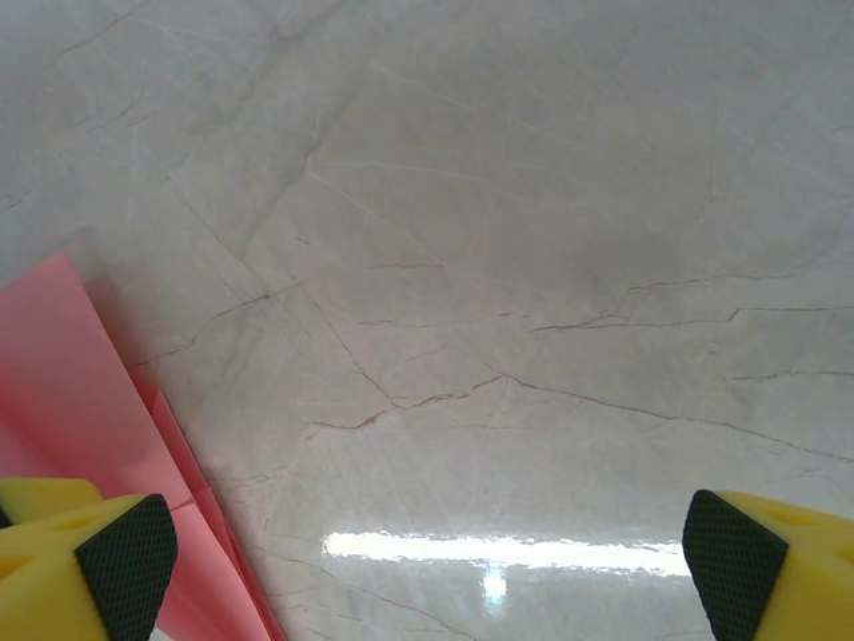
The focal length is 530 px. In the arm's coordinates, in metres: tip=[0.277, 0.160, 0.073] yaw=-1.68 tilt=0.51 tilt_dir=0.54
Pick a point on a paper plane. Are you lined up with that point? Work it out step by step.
Paper plane: pixel (80, 387)
Going straight down, the gripper lands at: (499, 430)
Gap right in the picture ≈ -0.163 m
Gap up in the picture ≈ 0.005 m
Picture right, in the arm's axes = (cos(yaw), sin(yaw)) = (cos(-1.68), sin(-1.68)) = (-0.109, -0.994)
Picture up, in the arm's axes = (-sin(yaw), cos(yaw)) = (0.994, -0.109)
Move = gap right × picture right + gap up × picture up = -0.163 × (-0.109, -0.994) + 0.005 × (0.994, -0.109) = (0.023, 0.161) m
Target = tip + move = (0.277, 0.160) + (0.023, 0.161) = (0.300, 0.321) m
Length of the move = √(0.023² + 0.161²) = 0.163 m
Lined up (within 0.02 m)? 0.163 ≥ 0.02, so no
